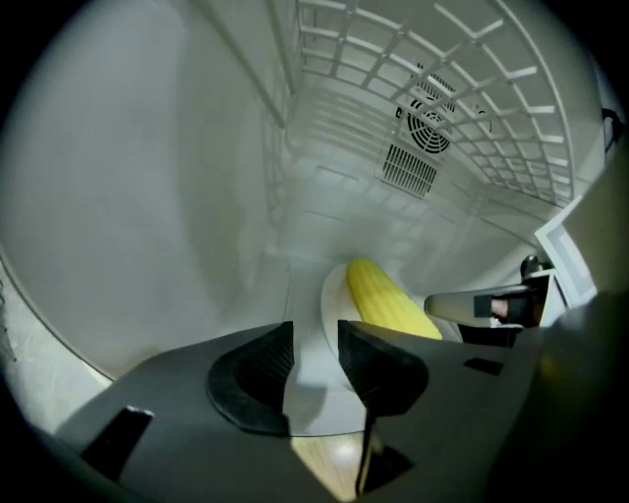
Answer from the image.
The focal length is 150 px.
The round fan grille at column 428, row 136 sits fourteen centimetres from the camera.
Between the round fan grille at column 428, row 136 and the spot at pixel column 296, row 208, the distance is twenty-one centimetres.
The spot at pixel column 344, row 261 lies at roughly twenty-four centimetres from the camera.
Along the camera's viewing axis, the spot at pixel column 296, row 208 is twenty centimetres out.
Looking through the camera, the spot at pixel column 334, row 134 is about fifteen centimetres away.
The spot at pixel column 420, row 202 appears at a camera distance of twenty centimetres.
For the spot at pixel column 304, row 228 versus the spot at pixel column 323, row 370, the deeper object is the spot at pixel column 304, row 228.
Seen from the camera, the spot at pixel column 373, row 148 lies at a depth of sixteen centimetres.
